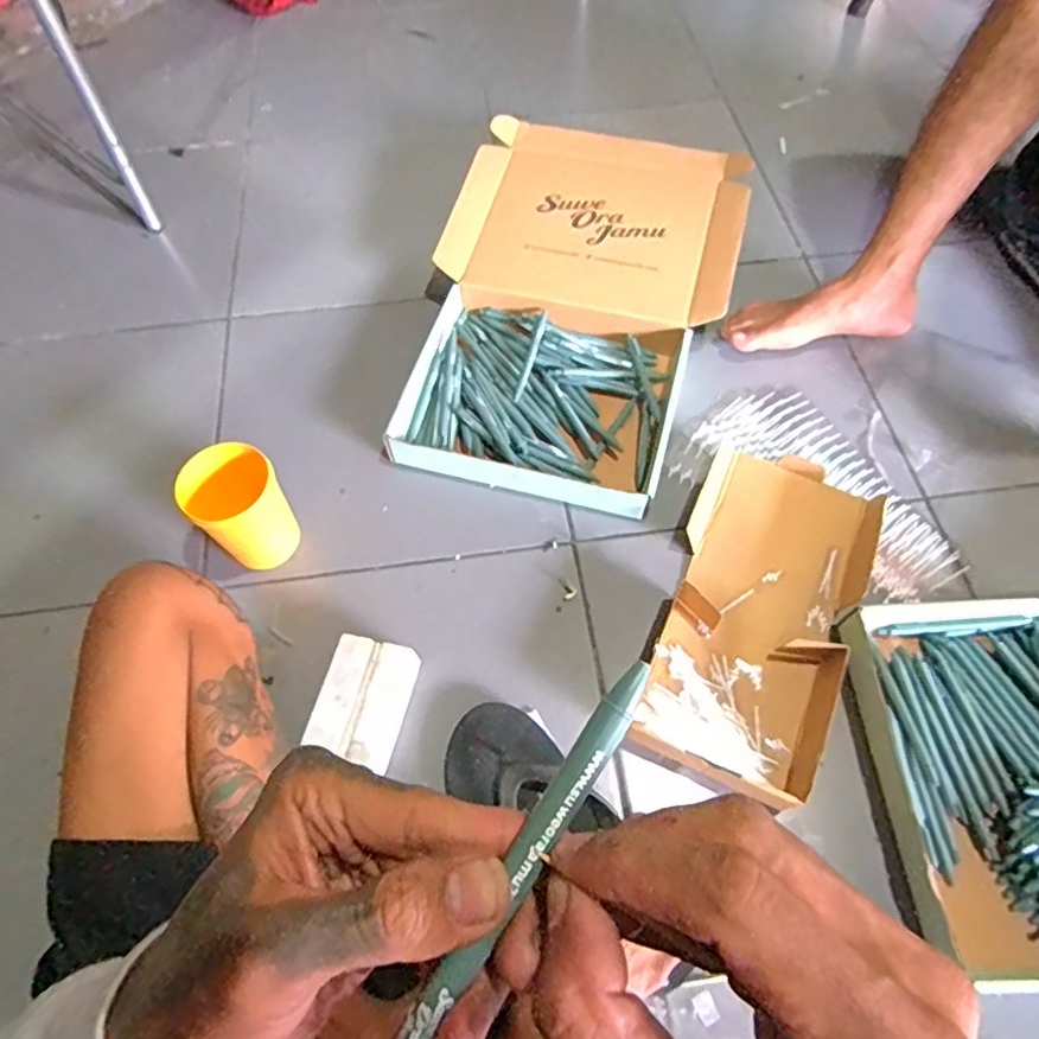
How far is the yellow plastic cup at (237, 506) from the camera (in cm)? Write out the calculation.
Endpoints: (193, 455), (294, 555)
Physical size ≈ 14.7 cm
Size in pixels = sqrt((294 - 193)^2 + (555 - 455)^2) = 142 px
Focal length ≈ 660 px
Distance from the camera = focal length * physical size / size in pixels = 660 * 14.7 / 142 = 68.3 cm
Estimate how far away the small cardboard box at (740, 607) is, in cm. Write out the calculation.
Endpoints: (810, 469), (718, 787)
Physical size ≈ 33.9 cm
Size in pixels = sqrt((810 - 718)^2 + (787 - 469)^2) = 331 px
Distance from the camera = focal length * physical size / size in pixels = 660 * 33.9 / 331 = 67.6 cm
